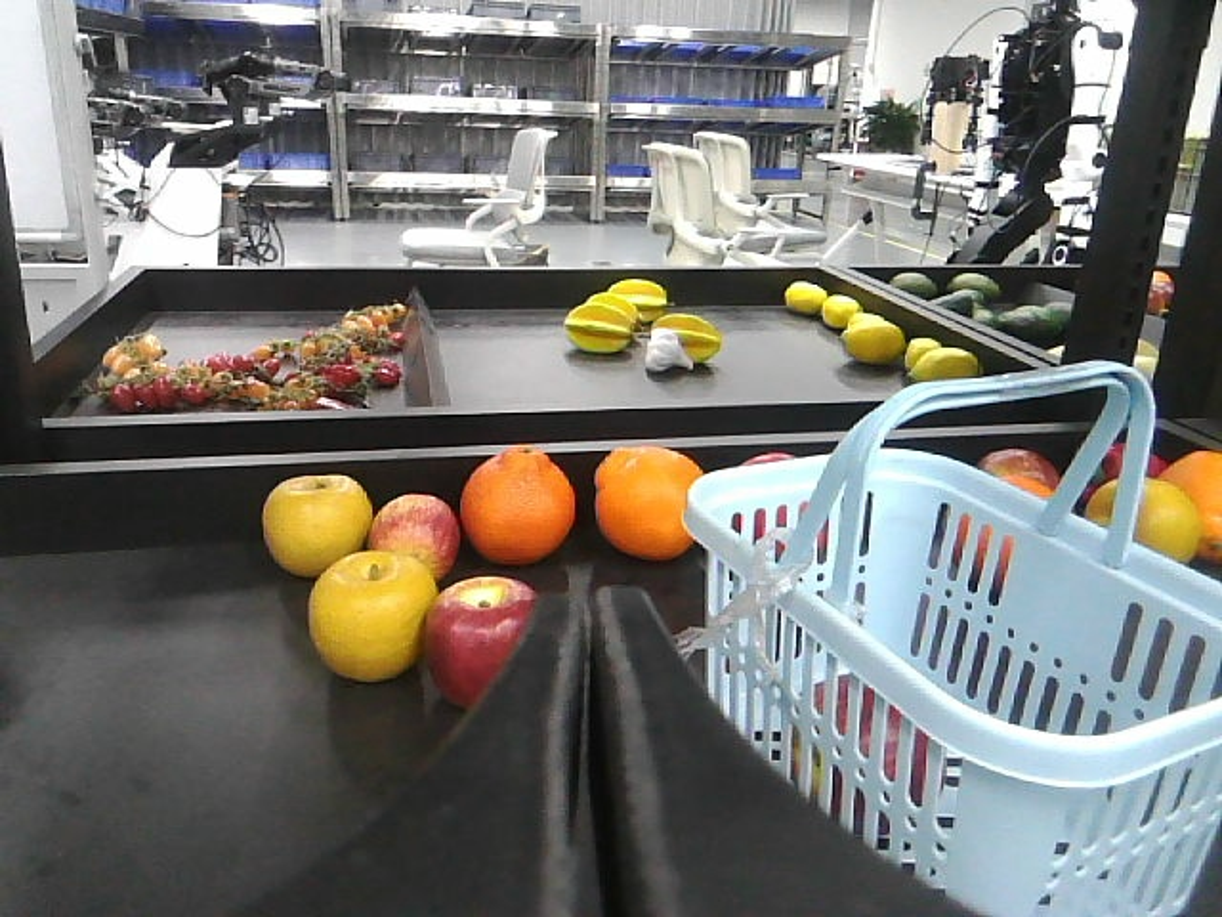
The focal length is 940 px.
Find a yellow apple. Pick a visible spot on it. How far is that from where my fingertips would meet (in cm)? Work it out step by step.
Where the fingertips would meet: pixel (594, 654), depth ≈ 12.0 cm
Yellow apple: pixel (316, 514), depth ≈ 71.0 cm
Forward = object depth − fingertip depth = 71.0 − 12.0 = 59.0 cm
Right of the fingertips ≈ -20.8 cm
Down from the fingertips ≈ 4.2 cm
Distance = √(forward² + right² + down²) = √(59.0² + (-20.8)² + 4.2²) = 62.7 cm
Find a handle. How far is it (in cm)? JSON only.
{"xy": [1131, 400], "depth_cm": 46.9}
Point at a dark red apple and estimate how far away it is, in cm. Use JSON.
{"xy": [1024, 463], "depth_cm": 84.5}
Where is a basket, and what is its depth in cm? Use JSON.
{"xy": [978, 673], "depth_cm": 59.2}
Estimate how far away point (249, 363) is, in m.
1.158
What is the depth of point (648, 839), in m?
0.067
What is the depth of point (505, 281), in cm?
158.1
